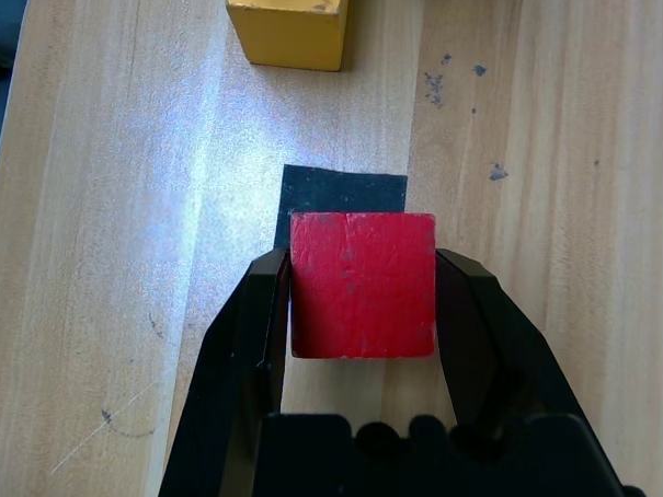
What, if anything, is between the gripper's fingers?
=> The gripper is holding a red block.
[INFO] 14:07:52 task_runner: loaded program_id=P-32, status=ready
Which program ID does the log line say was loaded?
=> Program P-32
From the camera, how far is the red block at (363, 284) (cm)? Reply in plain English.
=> The camera is 12.3 cm from the red block at (363, 284).
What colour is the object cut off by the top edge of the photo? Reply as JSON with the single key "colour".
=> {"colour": "yellow"}
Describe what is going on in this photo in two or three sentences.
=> A black gripper holds a red block above a light wooden surface. A dark square patch lies partly hidden behind the block, and part of a yellow block shows at the top edge. The wood has some scuffs and dark marks, and light reflects off it on the left.
